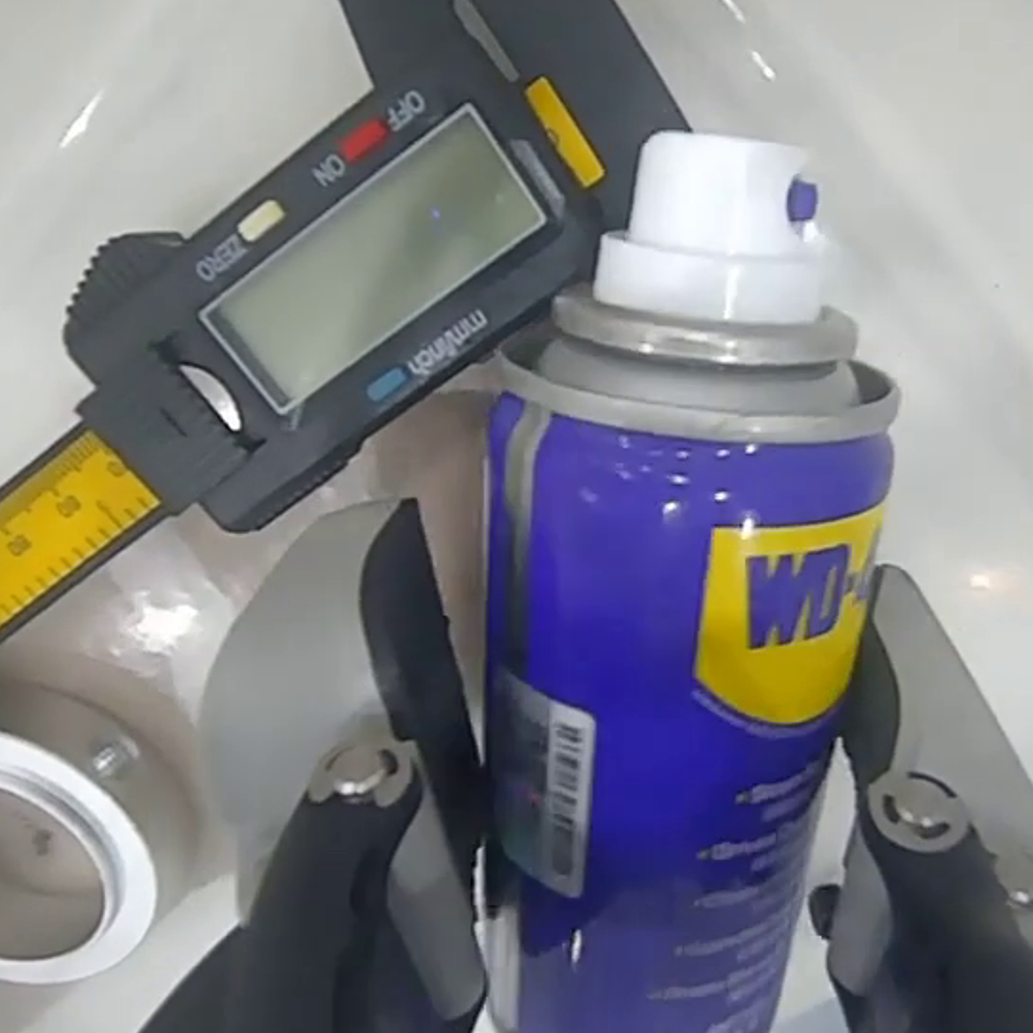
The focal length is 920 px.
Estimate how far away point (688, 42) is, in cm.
11.1
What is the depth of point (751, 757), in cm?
10.4
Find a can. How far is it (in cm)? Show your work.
Pixel: (673, 717)
Edge pixels: (489, 685), (835, 713)
Size in pixels = √((835 − 489)² + (713 − 685)²) = 347 px
True size ≈ 4.1 cm
Distance from the camera = focal length × true size / size in pixels = 920 × 4.1 / 347 = 10.9 cm
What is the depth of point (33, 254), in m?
0.117
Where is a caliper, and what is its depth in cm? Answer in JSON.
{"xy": [254, 338], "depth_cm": 10.6}
